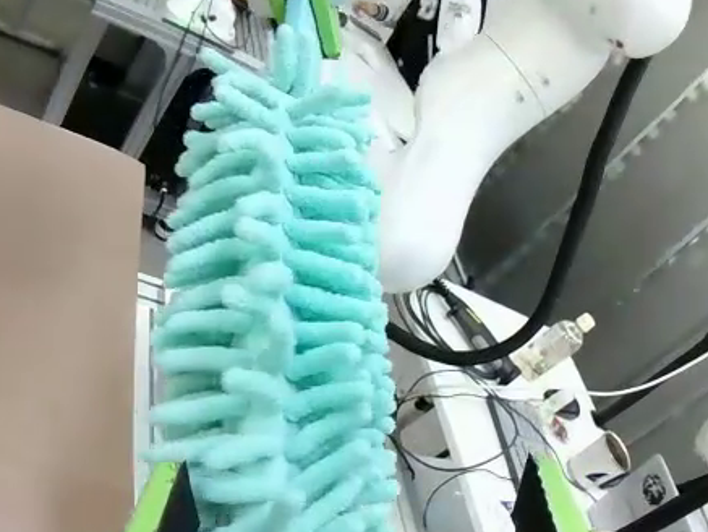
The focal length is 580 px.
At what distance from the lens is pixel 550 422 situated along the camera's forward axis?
1.02 m

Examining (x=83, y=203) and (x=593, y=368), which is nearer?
(x=83, y=203)

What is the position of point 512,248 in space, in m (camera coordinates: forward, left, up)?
(2.550, -0.709, 0.084)

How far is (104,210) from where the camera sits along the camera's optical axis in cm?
71.1

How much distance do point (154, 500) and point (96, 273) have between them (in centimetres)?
57.2

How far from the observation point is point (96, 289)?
609 mm

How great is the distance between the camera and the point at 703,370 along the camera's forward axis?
72.19 inches

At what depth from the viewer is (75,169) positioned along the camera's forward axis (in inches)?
28.74

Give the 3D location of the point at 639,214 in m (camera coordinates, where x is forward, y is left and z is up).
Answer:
(2.176, -1.150, 0.225)

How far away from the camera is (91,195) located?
2.351 ft

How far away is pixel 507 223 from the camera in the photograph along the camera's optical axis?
2597mm

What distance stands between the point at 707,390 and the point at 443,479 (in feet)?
5.06

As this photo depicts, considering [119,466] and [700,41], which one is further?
[700,41]

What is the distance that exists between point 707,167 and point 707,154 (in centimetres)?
5.5

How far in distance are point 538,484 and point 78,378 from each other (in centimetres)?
49.8

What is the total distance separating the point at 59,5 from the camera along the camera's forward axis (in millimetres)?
2574

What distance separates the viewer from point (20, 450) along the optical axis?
0.42m

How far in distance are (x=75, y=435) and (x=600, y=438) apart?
0.88m

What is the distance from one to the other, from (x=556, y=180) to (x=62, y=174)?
7.167 feet

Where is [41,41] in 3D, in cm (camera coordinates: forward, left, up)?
(250.5, 154.0, 116.2)

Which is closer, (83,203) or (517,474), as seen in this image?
(83,203)

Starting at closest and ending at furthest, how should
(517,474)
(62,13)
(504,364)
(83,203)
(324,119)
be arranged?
(324,119), (83,203), (517,474), (504,364), (62,13)

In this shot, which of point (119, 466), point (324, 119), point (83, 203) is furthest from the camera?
point (83, 203)
